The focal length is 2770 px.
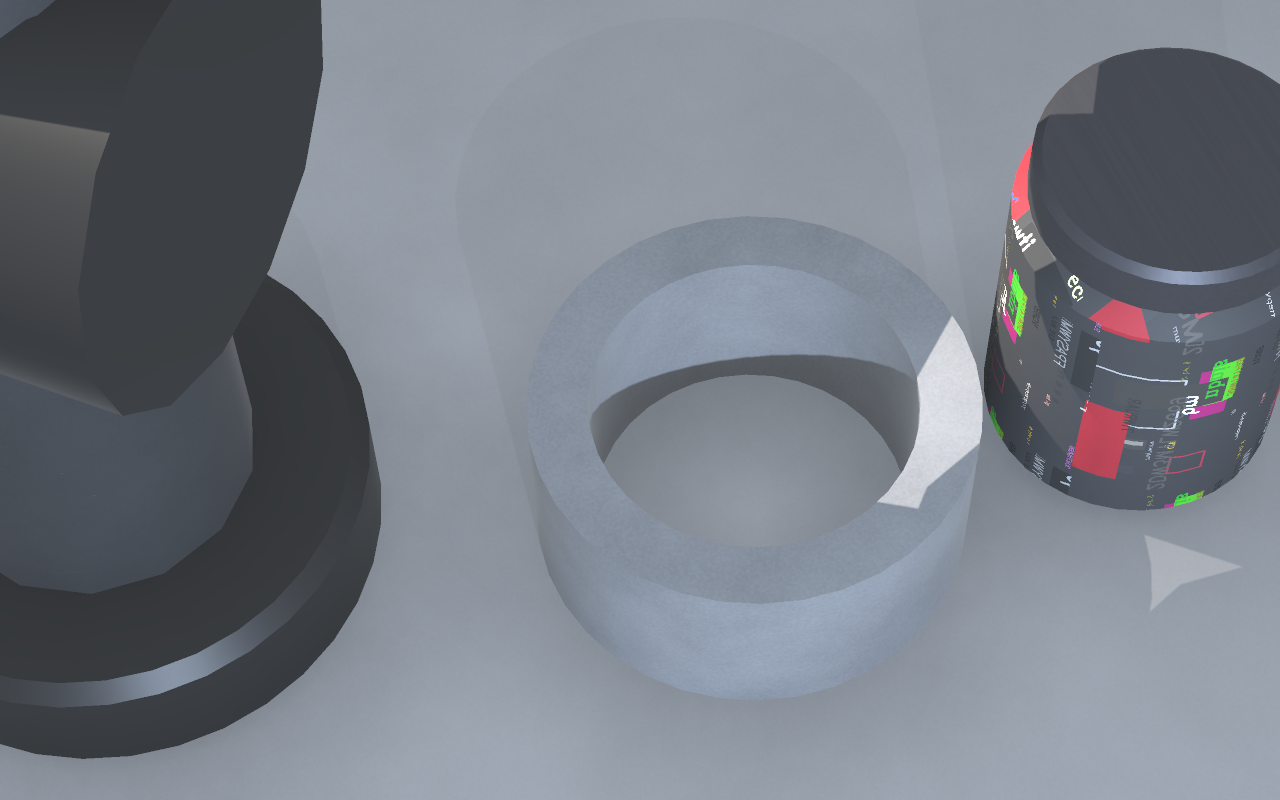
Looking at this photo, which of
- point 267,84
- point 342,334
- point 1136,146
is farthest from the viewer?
point 342,334

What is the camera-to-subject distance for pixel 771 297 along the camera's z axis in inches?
26.08

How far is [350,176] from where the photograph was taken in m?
0.728

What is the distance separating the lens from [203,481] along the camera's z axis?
2.009 feet

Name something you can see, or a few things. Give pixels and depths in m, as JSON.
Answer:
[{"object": "jar", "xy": [1142, 281], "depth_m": 0.589}]

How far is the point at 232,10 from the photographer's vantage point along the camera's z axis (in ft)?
1.658

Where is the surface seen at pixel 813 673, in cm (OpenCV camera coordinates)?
(4.0, 6.3, 63.7)

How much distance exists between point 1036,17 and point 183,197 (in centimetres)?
31.5

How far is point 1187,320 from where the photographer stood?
599 mm

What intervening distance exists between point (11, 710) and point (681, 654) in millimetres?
151

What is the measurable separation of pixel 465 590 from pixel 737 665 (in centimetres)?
7.3

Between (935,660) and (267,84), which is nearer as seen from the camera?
(267,84)

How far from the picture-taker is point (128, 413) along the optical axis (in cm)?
51.8

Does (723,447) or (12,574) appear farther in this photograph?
(723,447)

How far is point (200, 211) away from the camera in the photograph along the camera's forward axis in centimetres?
52.0

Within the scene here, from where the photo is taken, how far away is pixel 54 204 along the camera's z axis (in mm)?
476

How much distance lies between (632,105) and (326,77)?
0.083 meters

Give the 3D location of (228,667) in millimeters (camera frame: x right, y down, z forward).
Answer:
(-92, 60, 619)
